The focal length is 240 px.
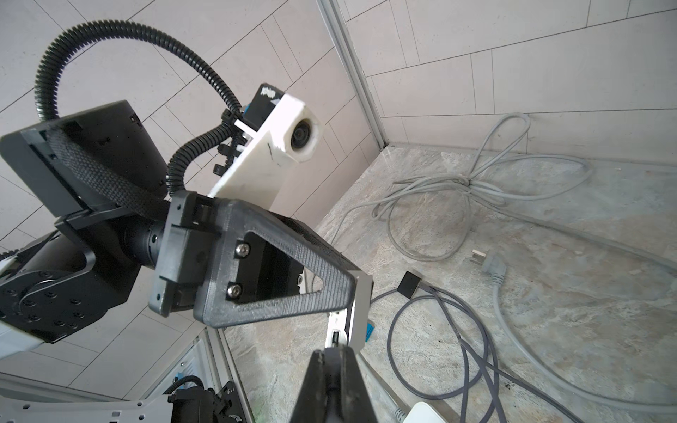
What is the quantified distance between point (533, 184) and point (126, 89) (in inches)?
31.46

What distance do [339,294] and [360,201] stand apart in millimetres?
573

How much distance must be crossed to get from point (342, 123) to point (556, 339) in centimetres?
63.9

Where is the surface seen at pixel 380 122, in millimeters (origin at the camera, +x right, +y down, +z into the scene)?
(169, -301, 754)

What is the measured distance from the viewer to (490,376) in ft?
1.032

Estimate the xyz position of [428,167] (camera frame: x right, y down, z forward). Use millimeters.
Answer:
(263, -137, 614)

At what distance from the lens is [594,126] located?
396mm

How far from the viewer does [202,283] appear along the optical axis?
0.139m

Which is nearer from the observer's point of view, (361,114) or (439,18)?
(439,18)

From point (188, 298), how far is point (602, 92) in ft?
1.954

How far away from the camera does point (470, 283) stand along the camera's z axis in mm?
396

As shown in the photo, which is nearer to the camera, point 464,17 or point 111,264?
point 111,264

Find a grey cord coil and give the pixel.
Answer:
(457, 187)

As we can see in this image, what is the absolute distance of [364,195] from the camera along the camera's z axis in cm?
68.1

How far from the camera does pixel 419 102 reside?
1.977 feet

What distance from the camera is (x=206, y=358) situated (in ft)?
1.981

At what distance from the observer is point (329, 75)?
2.133ft

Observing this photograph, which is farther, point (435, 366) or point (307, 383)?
point (435, 366)
